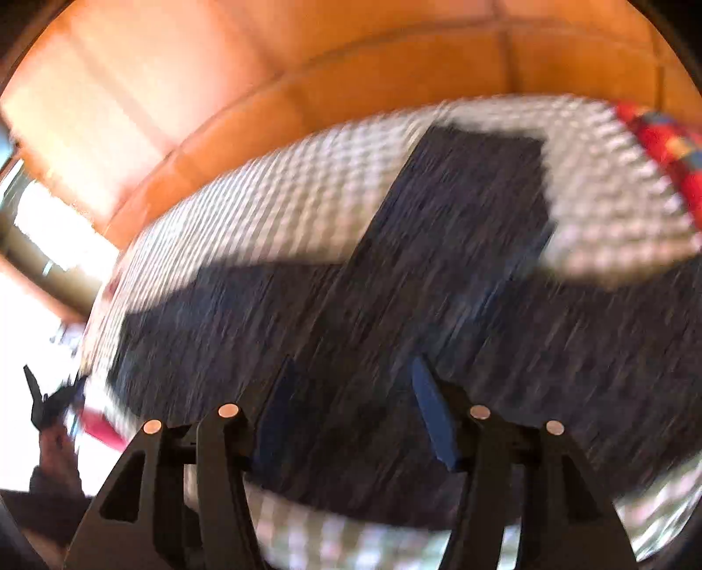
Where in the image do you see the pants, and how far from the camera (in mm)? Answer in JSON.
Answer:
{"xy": [439, 272], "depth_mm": 196}

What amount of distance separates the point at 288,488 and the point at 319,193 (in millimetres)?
317

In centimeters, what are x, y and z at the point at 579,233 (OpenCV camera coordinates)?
(18.7, -5.2, 15.9)

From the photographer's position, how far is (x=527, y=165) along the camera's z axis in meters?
0.211

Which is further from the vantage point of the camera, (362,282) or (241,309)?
(241,309)

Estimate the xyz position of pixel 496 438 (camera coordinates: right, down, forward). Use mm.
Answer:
(42, 41, 62)

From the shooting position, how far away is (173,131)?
47.4 cm

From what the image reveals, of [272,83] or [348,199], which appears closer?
[348,199]

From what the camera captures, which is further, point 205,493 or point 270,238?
point 270,238

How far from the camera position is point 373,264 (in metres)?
0.227

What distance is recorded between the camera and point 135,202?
72.3cm

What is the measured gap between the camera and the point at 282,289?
0.265 metres

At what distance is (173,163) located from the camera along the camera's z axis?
0.573 m

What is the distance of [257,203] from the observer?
388mm

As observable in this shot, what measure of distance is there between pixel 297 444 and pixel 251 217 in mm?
318

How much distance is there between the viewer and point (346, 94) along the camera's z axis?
1.262 feet

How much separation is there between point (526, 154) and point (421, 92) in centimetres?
24.9

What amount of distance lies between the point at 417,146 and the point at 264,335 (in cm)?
27.6
